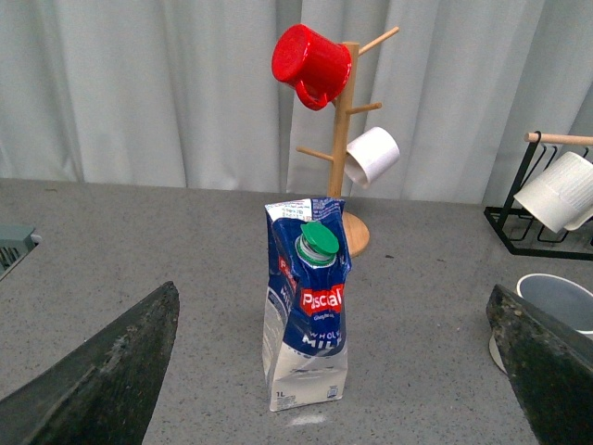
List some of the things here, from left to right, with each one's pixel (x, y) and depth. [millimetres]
blue milk carton: [305, 349], 288 mm
red mug: [318, 68], 410 mm
wooden mug tree: [358, 235], 603 mm
white mug: [374, 151], 527 mm
black dish rack: [522, 234], 644 mm
white mug: [561, 196], 529 mm
white mug: [561, 298], 404 mm

